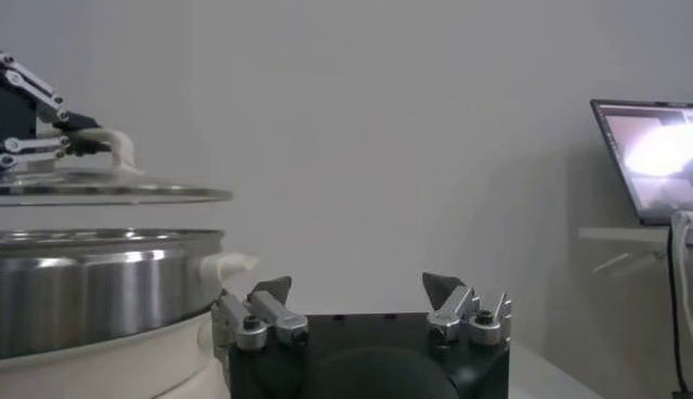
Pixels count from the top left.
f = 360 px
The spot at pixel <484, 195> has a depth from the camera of 731 mm.
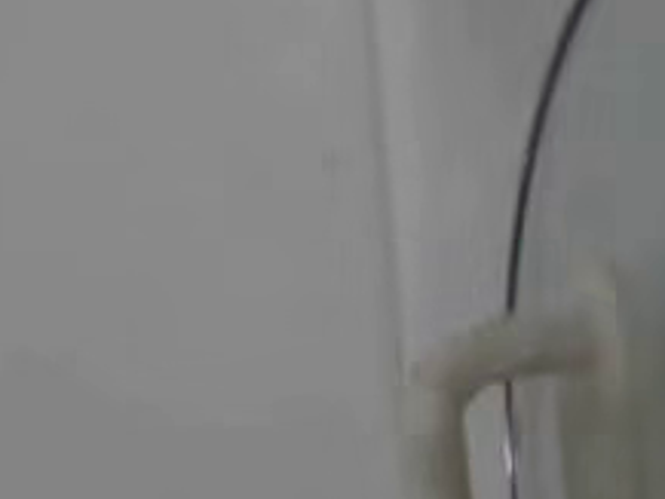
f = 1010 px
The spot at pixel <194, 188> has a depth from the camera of 589 mm.
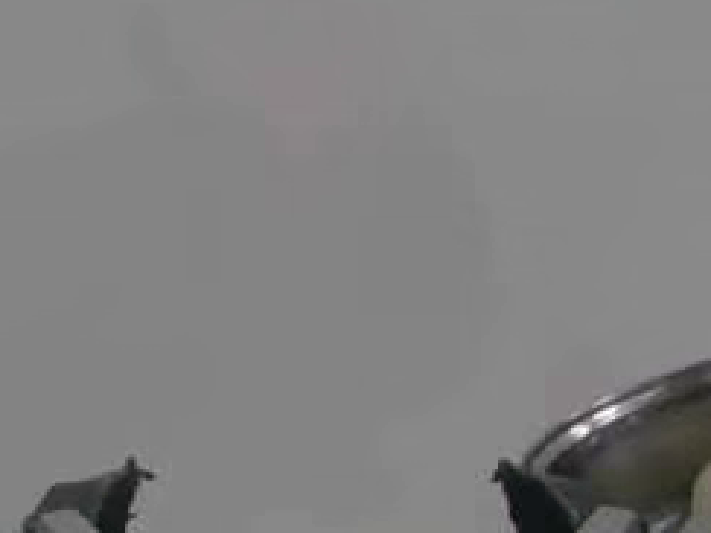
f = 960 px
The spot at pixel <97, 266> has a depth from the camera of 661 mm.
